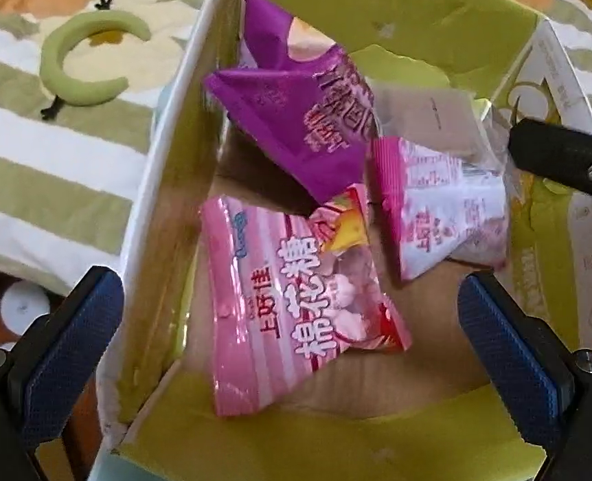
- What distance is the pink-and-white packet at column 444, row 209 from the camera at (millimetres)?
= 273
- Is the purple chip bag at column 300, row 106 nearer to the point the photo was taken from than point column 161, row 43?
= Yes.
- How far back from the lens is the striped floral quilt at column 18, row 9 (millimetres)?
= 548
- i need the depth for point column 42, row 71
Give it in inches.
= 20.5
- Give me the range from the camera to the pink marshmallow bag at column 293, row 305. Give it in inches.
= 9.1
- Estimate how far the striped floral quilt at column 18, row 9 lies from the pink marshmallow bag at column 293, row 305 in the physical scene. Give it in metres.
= 0.719
